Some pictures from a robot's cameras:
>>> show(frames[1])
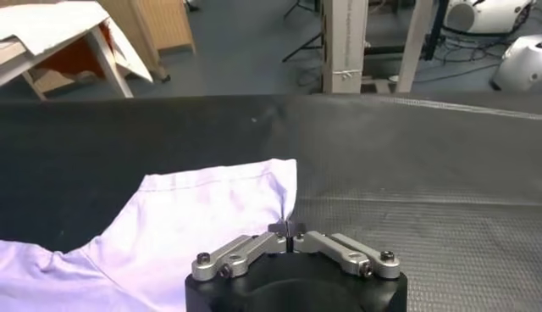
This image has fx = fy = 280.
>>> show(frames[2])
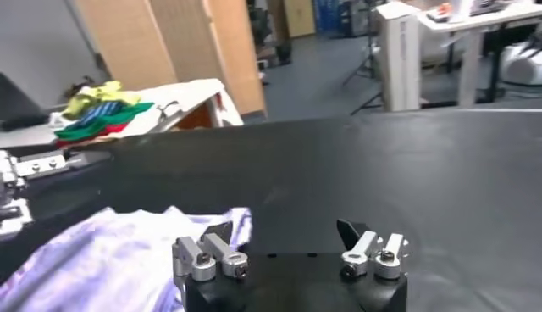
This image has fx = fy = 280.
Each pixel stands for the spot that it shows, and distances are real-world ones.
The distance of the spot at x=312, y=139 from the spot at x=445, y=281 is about 33.5cm.
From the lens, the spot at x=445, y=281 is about 24.9cm away.
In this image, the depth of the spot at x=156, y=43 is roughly 229.9cm.
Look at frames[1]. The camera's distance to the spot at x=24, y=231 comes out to 25.3cm.
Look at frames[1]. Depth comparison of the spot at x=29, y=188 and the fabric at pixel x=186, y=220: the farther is the spot at x=29, y=188.
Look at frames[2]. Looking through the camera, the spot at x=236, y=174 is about 49.5cm away.
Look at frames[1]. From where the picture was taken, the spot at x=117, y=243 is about 22.7cm away.
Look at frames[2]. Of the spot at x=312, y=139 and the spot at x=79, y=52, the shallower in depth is the spot at x=312, y=139.
